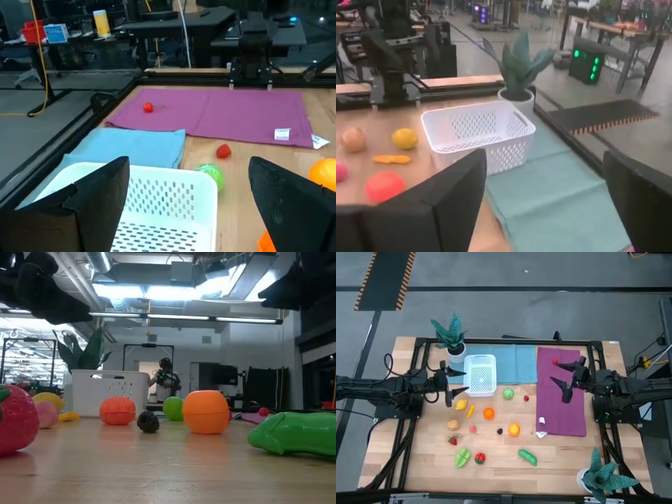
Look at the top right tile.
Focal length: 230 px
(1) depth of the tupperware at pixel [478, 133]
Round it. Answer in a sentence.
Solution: The distance from the camera to the tupperware at pixel [478, 133] is 53 cm.
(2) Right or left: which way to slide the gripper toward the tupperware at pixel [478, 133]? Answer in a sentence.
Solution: To bring the tool in line with the tupperware at pixel [478, 133], nudge it left.
